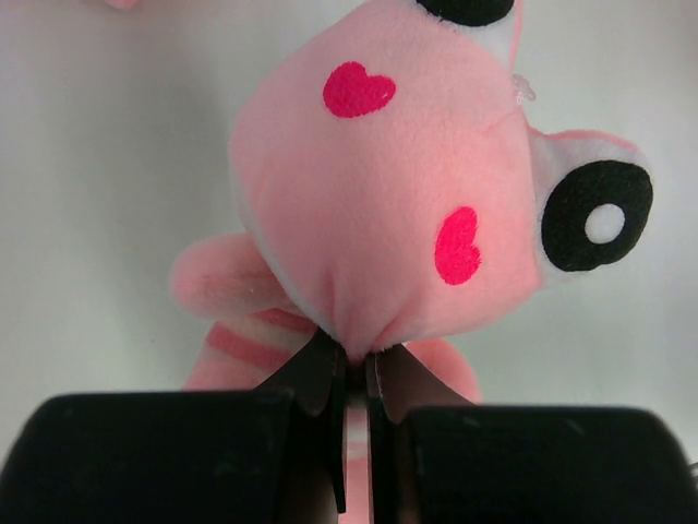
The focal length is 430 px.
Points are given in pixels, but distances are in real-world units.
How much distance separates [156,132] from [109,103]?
0.032 metres

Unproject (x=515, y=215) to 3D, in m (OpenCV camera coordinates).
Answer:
(0.037, -0.011, 0.097)

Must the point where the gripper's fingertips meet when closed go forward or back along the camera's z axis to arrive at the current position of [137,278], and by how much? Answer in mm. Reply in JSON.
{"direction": "forward", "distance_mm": 142}

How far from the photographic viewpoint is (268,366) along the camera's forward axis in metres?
0.141

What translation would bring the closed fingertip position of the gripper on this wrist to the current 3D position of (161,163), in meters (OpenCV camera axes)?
(-0.130, -0.086, 0.134)

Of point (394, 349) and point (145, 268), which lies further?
point (145, 268)

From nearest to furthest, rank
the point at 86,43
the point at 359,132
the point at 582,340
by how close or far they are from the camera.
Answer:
the point at 359,132, the point at 86,43, the point at 582,340

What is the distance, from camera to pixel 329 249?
0.096 metres

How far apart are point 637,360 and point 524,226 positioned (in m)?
0.401

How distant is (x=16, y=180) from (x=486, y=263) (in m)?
0.300

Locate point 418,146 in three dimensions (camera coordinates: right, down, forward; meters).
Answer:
(0.013, -0.024, 0.088)

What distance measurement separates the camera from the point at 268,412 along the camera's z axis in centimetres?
3.4

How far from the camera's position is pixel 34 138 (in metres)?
0.264

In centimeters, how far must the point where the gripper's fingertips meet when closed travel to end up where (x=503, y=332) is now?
25.5

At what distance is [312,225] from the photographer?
0.313 feet

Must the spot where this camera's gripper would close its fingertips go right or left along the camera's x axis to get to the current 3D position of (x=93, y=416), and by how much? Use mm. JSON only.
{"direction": "left", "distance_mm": 21}

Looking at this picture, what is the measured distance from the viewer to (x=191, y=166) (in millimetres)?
287

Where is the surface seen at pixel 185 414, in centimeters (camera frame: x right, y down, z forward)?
(-1.3, 1.2, 3.3)

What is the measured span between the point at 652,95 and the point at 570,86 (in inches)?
3.32

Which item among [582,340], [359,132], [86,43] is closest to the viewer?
[359,132]

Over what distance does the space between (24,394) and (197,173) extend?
191 mm

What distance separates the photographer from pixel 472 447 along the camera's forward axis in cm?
3.1

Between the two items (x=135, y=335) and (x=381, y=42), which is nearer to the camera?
(x=381, y=42)

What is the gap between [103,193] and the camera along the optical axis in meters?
0.277

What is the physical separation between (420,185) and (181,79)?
0.251 metres

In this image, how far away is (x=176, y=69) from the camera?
0.276 meters

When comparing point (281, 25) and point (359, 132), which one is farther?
point (281, 25)
